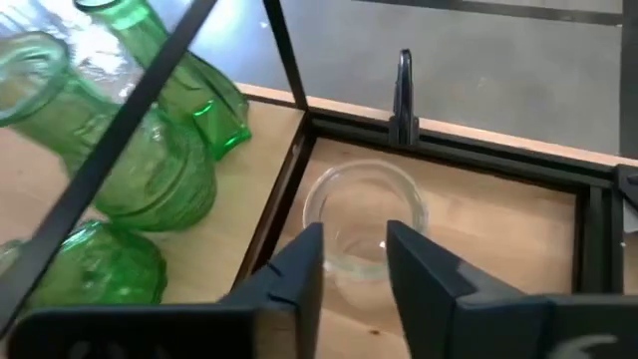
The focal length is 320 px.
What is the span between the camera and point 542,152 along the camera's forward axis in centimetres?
25.7

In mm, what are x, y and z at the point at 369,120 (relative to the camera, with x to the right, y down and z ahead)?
(39, -53, 288)

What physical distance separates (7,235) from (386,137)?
319mm

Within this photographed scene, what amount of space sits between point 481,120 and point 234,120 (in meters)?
1.239

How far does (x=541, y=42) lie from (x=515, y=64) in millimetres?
173

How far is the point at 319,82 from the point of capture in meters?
1.465

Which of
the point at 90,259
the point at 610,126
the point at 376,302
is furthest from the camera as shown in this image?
the point at 610,126

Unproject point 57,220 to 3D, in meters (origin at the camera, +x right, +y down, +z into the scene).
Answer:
(-0.078, 0.012, 0.094)

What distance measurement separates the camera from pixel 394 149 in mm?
285

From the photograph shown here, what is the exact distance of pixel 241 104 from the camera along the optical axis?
0.845ft

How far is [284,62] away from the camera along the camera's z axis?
219 millimetres

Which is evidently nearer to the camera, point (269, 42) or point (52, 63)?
point (52, 63)

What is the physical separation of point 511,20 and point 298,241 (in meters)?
1.783

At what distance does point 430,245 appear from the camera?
8.3 centimetres

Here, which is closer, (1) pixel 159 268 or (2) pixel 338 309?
(1) pixel 159 268

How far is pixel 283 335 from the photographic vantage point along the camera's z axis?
0.050 metres

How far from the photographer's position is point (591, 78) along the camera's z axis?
1.278 metres

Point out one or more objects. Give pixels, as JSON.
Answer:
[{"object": "clear vase", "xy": [364, 215]}]
